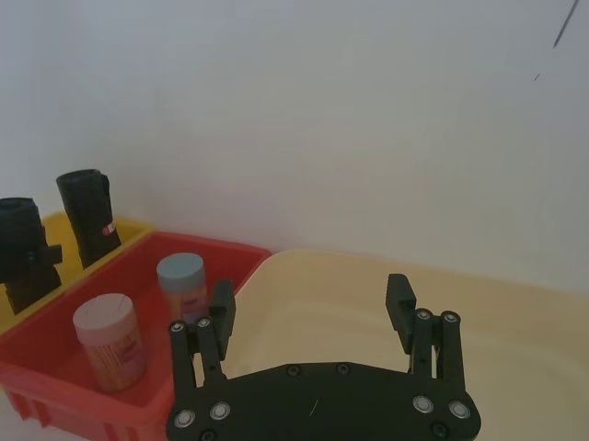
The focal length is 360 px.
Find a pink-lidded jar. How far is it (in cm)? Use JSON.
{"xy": [105, 322], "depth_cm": 31.3}
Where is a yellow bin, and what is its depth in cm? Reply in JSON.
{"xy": [58, 229], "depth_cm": 50.8}
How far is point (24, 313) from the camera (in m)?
0.339
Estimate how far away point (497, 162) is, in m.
0.343
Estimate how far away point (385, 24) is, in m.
0.329
